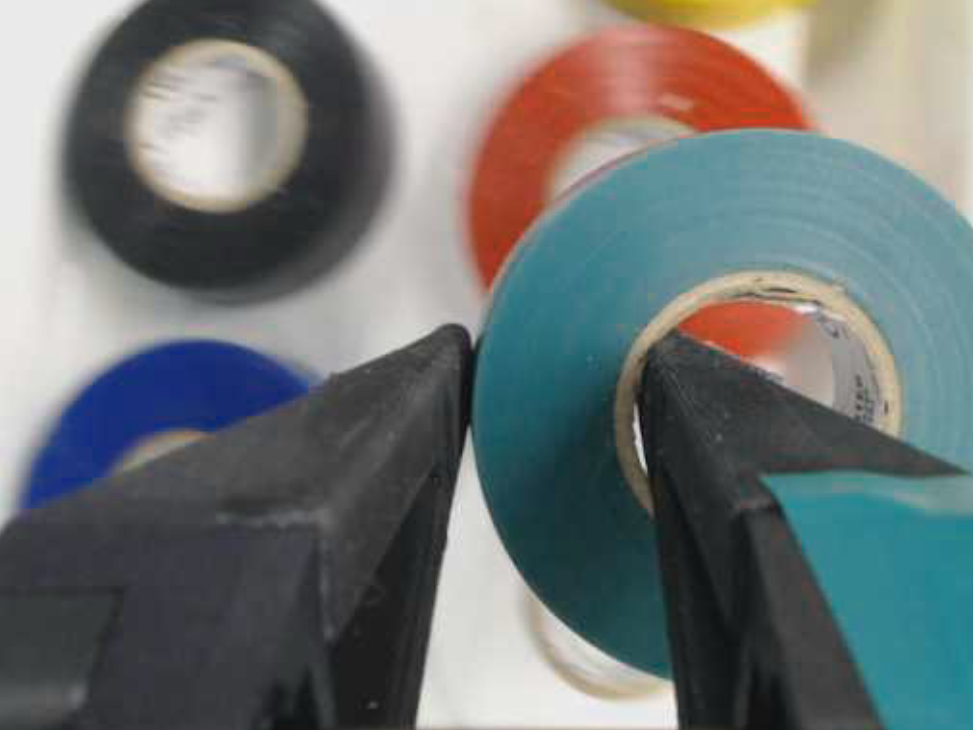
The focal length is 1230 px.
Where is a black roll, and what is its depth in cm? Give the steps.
Location: (230, 124)
Edges: (109, 247), (346, 35)
Span in the image = √((346 − 109)² + (247 − 35)²) = 318 px
Physical span ≈ 6.7 cm
Depth = focal length × physical span ÷ span in the image = 1230 × 6.7 ÷ 318 = 25.9 cm
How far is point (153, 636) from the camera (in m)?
0.090
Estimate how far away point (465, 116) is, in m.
0.268
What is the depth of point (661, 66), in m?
0.243
